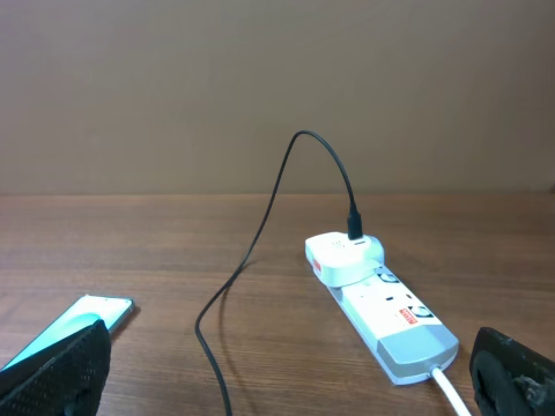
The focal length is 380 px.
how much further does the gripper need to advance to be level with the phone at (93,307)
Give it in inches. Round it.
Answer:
9 inches.
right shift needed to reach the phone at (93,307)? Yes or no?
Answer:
No.
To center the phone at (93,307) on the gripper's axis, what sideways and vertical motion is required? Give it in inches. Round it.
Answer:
8 inches left and 7 inches down.
